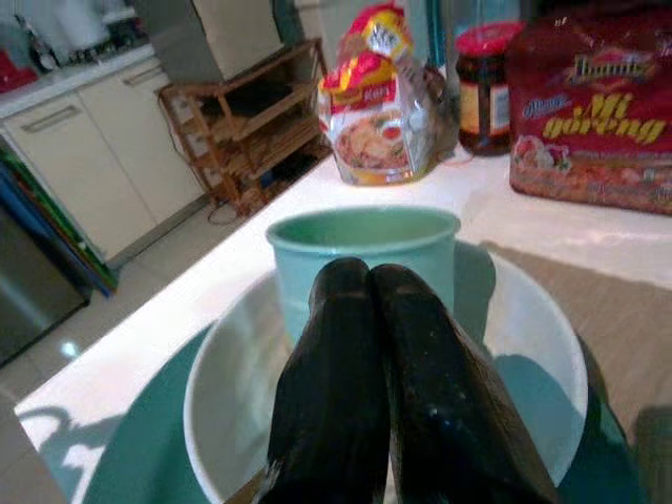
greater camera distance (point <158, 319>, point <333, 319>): Point <158, 319>
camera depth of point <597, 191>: 0.31 m
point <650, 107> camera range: 0.26 m
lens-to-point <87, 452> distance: 0.26 m
